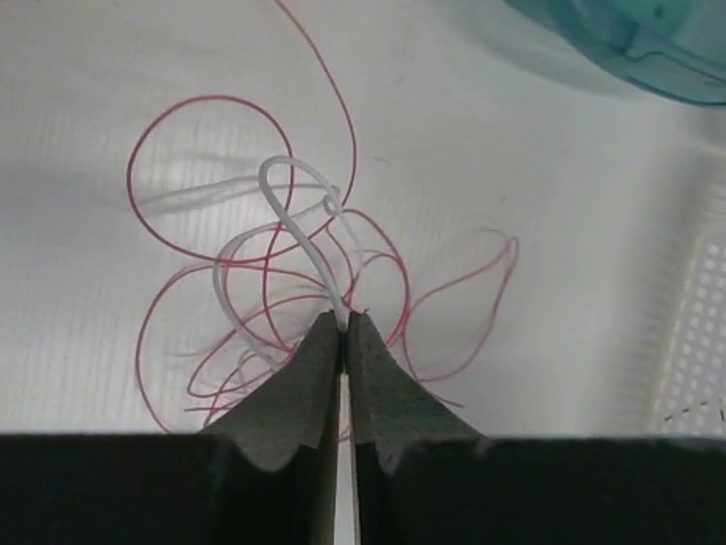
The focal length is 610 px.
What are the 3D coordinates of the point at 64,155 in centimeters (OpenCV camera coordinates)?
(-12.6, -4.9, 25.3)

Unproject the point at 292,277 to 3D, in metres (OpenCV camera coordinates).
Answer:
(-0.036, 0.002, 0.311)

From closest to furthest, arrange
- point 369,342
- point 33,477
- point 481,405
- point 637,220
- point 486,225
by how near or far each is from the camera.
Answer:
point 33,477 < point 369,342 < point 486,225 < point 481,405 < point 637,220

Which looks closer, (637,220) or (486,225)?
(486,225)

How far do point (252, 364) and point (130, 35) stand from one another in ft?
0.536

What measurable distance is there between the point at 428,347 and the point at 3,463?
1.094 feet

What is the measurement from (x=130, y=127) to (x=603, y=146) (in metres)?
0.285

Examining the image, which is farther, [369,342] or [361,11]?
[361,11]

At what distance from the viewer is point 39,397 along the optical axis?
26.8 cm

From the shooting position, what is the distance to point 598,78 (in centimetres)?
37.6

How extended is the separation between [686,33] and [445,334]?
0.257 m

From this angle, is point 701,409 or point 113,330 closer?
point 113,330

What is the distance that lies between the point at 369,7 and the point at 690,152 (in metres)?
0.265

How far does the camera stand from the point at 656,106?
1.327 feet

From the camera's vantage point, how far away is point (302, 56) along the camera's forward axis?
29.0 centimetres

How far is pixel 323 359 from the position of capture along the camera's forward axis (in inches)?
4.34

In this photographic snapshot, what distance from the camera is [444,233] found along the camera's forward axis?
34.8 centimetres

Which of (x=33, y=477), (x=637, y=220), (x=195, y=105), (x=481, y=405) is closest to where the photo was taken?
(x=33, y=477)

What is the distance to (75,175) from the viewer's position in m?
0.256

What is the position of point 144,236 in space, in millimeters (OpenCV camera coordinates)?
(-99, -16, 274)

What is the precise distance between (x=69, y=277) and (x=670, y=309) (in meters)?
0.402

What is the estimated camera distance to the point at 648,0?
383mm

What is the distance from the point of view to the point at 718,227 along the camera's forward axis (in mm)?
447
